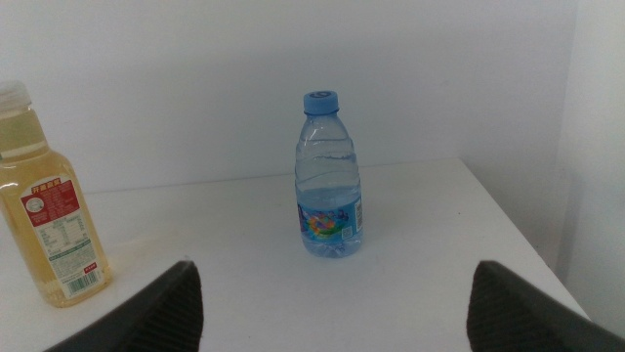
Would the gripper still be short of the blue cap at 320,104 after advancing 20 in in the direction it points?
No
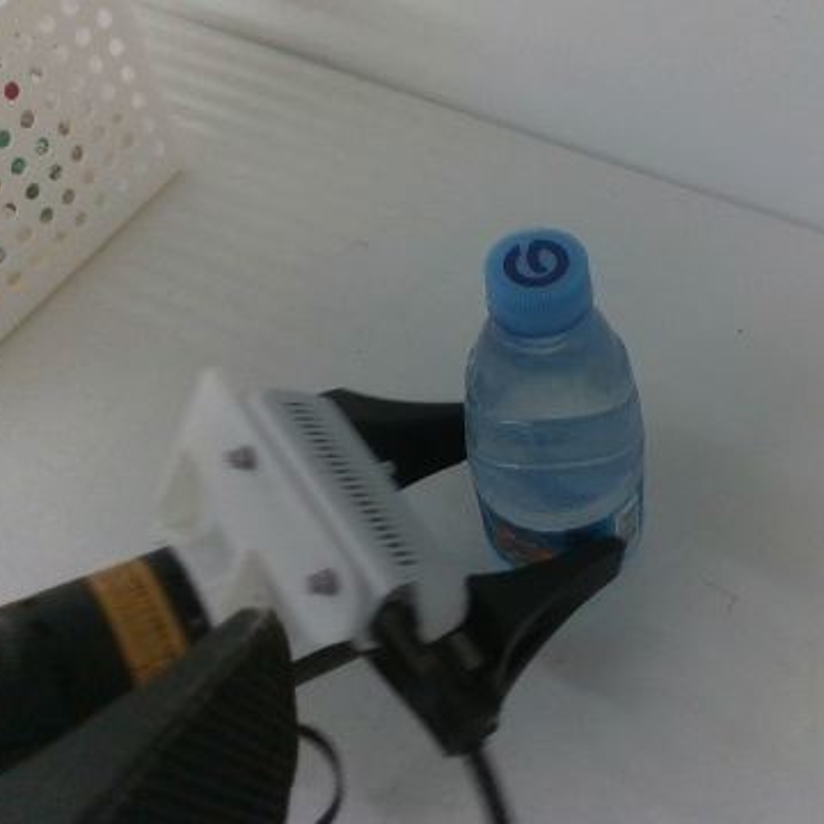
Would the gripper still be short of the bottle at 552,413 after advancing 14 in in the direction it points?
No
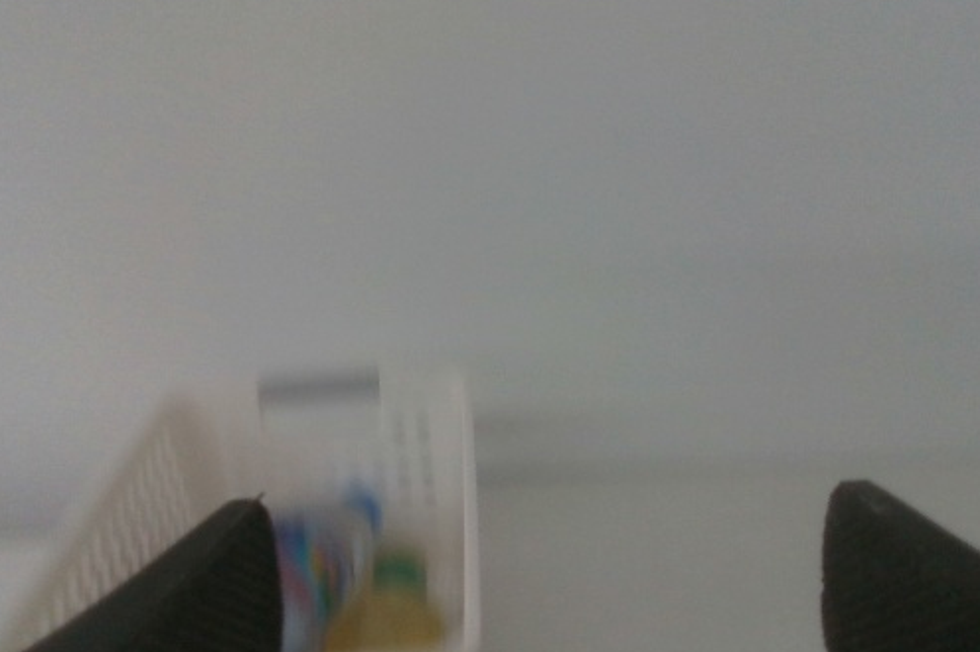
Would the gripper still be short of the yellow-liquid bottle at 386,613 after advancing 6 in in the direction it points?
Yes
